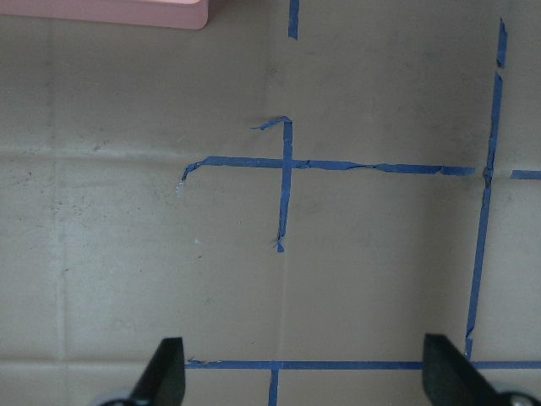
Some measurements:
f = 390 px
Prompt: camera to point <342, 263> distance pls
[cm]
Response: It's roughly 46.4 centimetres from the lens.

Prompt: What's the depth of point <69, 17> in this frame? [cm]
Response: Estimated at 39.6 centimetres.

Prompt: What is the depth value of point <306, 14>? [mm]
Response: 422 millimetres, roughly.

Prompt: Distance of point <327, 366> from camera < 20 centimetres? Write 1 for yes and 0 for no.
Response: 0

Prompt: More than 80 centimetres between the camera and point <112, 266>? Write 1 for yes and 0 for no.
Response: 0

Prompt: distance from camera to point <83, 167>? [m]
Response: I'd say 0.428 metres.

